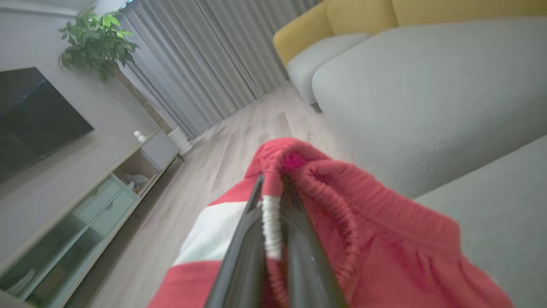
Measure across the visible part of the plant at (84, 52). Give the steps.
True size: about 76.5 cm
Edges: (64, 66), (120, 28)
Size in the image = sqrt((120 - 64)^2 + (66 - 28)^2) = 68 px
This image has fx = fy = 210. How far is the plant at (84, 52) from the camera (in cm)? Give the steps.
Distance from the camera = focal length * true size / size in the image = 210 * 76.5 / 68 = 236.2 cm
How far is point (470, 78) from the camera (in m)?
0.441
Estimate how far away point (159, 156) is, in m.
2.315
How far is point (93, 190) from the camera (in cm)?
152.6
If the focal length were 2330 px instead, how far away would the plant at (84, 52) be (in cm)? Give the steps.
Distance from the camera = focal length * true size / size in the image = 2330 * 76.5 / 68 = 2621.2 cm
